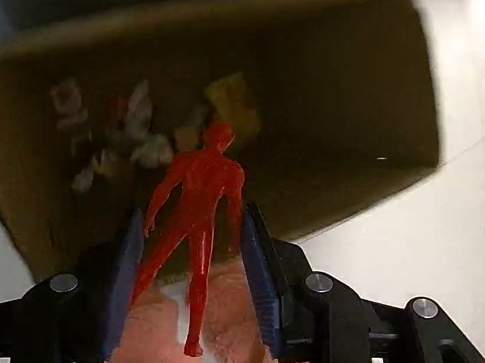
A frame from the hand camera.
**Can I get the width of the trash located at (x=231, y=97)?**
~2.8 in.

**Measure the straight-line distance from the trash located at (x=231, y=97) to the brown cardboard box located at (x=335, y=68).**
~8.3 in.

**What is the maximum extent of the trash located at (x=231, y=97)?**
~4.6 in.

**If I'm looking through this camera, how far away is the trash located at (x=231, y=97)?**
~24.0 in.

